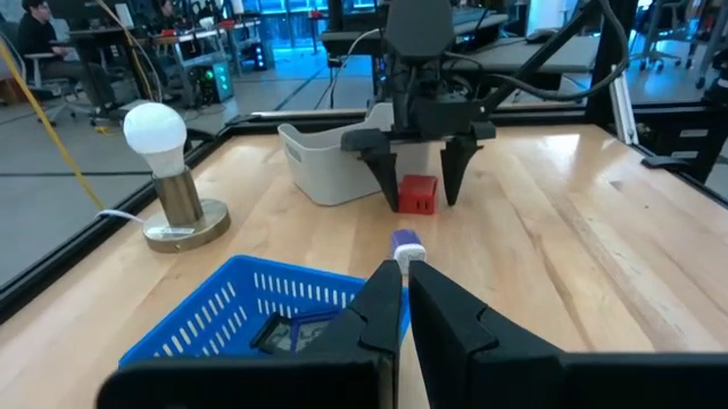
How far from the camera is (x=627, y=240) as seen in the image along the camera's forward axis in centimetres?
40.8

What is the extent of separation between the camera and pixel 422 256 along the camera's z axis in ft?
1.201

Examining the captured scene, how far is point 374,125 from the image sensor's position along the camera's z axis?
25.08 inches

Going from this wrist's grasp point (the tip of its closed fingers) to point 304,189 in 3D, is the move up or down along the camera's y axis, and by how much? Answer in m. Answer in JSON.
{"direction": "up", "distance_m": 0.048}

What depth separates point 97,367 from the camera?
0.304 m

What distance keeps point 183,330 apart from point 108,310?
158mm

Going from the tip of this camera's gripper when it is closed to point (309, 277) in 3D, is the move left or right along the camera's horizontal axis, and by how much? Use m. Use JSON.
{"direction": "left", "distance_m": 0.056}

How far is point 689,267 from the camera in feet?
1.189

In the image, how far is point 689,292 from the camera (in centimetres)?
33.4

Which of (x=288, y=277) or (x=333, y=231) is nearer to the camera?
(x=288, y=277)

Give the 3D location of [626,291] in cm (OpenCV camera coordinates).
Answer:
(24.2, 7.7, 34.1)

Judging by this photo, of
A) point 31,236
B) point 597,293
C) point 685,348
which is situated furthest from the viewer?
point 31,236

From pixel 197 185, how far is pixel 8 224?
106.38 inches

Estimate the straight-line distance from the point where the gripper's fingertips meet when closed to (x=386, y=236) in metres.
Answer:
0.338

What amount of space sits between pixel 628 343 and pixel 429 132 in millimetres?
257

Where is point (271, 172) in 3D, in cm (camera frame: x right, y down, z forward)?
(-17.0, -6.6, 65.3)

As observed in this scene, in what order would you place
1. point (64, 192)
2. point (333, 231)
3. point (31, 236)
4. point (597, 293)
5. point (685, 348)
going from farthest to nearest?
point (64, 192) → point (31, 236) → point (333, 231) → point (597, 293) → point (685, 348)

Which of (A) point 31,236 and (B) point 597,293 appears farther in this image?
(A) point 31,236

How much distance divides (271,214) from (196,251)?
11.2cm

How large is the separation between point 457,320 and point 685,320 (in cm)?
35.3

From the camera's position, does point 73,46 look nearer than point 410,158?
No

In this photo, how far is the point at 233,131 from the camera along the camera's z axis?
0.848m

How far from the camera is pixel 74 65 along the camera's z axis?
3.534m

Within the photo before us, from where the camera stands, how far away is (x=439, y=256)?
16.01 inches

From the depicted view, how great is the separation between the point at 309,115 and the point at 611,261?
2.321 ft

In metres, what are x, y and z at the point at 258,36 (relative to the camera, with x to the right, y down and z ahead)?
(-1.273, -2.029, 4.307)

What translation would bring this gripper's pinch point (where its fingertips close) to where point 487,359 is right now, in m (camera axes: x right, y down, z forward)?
(0.008, 0.004, -0.054)
